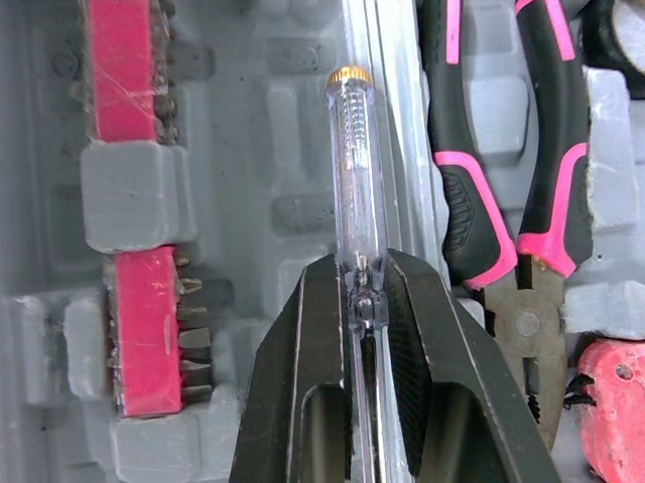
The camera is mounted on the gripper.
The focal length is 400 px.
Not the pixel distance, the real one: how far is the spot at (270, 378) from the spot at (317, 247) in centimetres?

Around 6.6cm

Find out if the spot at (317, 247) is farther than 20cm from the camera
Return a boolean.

False

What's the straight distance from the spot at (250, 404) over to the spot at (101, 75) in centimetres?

Around 9.8cm

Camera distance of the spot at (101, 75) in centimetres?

Around 10.6cm

